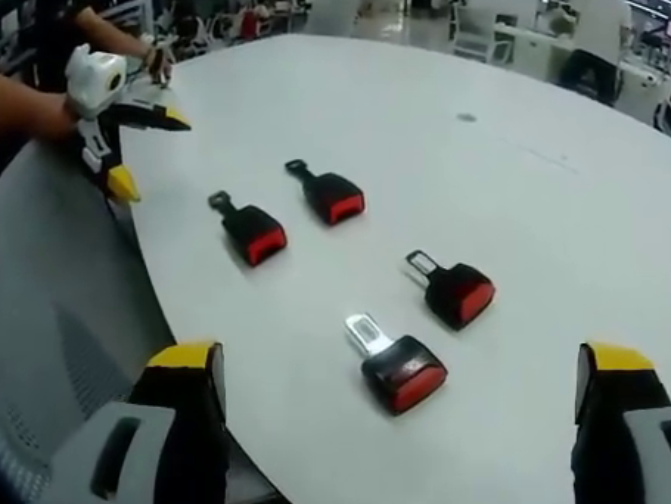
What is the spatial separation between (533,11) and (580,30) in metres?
2.449

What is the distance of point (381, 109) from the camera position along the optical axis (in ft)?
2.070

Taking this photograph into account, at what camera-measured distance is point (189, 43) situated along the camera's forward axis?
3.706 m

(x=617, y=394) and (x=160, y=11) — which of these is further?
(x=160, y=11)

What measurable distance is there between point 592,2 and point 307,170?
2.641 m

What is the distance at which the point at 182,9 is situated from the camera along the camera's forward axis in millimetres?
3623

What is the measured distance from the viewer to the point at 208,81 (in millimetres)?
970

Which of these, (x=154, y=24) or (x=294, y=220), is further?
(x=154, y=24)

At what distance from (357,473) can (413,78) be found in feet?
3.145

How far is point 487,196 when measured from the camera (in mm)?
391

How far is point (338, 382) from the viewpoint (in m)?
0.235

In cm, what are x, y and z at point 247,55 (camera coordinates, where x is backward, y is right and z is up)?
(-119.0, -44.4, 87.1)

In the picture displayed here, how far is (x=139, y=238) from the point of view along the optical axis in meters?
0.375

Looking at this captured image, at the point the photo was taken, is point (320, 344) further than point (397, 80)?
No

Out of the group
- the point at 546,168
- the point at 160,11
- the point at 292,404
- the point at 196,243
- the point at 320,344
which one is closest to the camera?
the point at 292,404

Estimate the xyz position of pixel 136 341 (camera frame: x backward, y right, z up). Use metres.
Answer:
(-0.279, -0.218, -0.100)

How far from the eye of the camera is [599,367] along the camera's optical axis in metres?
0.070

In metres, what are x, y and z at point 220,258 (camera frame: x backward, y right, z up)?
(-0.342, -0.132, -0.010)

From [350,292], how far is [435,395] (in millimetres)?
126

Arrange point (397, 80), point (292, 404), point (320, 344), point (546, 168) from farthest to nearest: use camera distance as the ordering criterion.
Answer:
point (397, 80) → point (546, 168) → point (320, 344) → point (292, 404)

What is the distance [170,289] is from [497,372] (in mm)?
331

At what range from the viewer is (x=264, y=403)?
0.737 feet

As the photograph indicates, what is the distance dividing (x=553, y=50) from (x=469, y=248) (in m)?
2.944
